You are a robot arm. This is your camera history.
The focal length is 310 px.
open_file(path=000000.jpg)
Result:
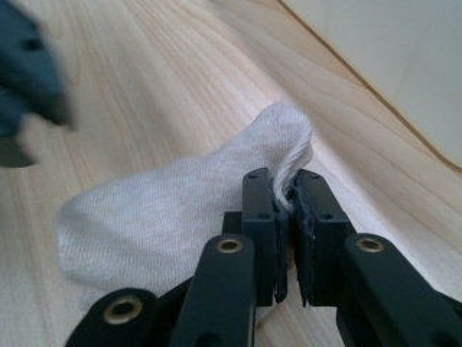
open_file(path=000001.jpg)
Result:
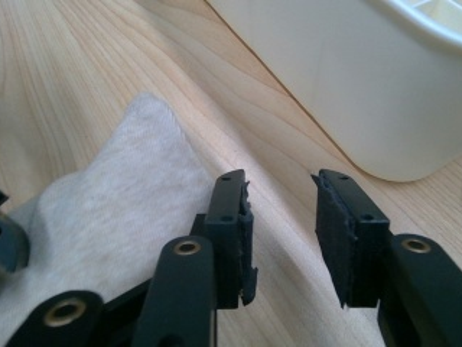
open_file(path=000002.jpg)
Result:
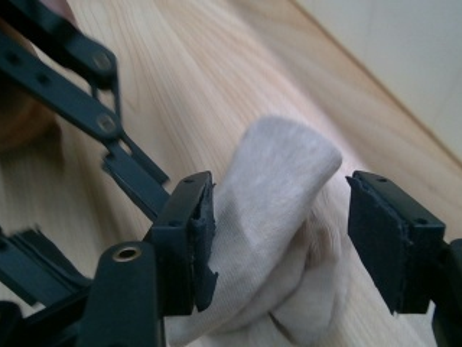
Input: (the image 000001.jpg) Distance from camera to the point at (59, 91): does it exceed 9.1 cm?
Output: yes
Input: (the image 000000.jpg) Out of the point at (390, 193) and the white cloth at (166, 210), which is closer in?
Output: the white cloth at (166, 210)
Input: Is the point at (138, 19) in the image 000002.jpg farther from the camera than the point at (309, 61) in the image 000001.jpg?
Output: yes
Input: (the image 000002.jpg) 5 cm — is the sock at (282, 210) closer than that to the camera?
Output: no
